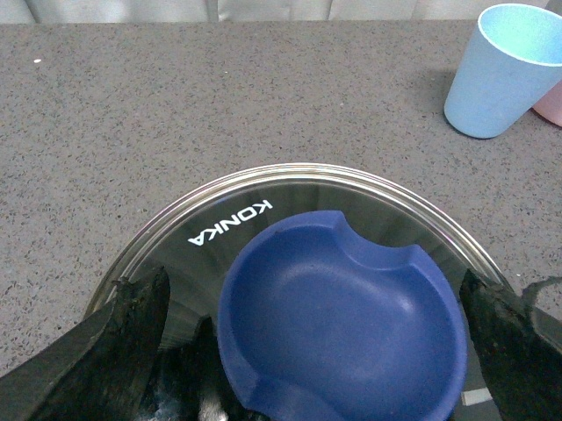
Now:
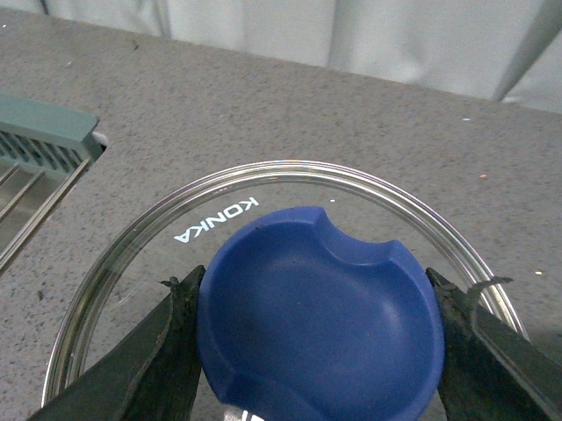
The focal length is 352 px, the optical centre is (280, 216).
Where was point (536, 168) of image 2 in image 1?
[236, 76]
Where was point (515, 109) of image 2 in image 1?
[224, 26]
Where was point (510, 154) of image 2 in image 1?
[214, 68]
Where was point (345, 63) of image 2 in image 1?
[48, 13]
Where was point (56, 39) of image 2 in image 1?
out of view
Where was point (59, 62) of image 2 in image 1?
out of view
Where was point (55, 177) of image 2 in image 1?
out of view
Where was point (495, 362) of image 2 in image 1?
on the gripper
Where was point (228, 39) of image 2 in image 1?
out of view
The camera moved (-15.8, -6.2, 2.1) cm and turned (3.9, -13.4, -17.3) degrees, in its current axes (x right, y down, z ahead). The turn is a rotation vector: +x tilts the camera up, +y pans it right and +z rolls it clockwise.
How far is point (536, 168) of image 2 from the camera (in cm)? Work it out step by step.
Same point in image 1: (236, 76)
Lens distortion: small
With the camera's turn undone = (236, 76) rotated by (-3.9, 13.4, 17.3) degrees = (357, 107)
Shift in x = 357 - 536 = -179 px
Pixels from centre = 357 - 280 = 77 px
Depth = (focal length * move right - pixels from centre * move ahead) / shift = (352 * (-15.8) - 77 * 2.1) / (-179) = (-5561.6 - 161.7) / (-179) = -5723.3 / (-179) = 32.0 cm
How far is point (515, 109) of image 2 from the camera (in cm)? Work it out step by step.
Same point in image 1: (224, 26)
Lens distortion: small
With the camera's turn undone = (224, 26) rotated by (-3.9, 13.4, 17.3) degrees = (360, 59)
Shift in x = 360 - 515 = -155 px
Pixels from centre = 360 - 280 = 80 px
Depth = (focal length * move right - pixels from centre * move ahead) / shift = (352 * (-15.8) - 80 * 2.1) / (-155) = (-5561.6 - 168) / (-155) = -5729.6 / (-155) = 37.0 cm
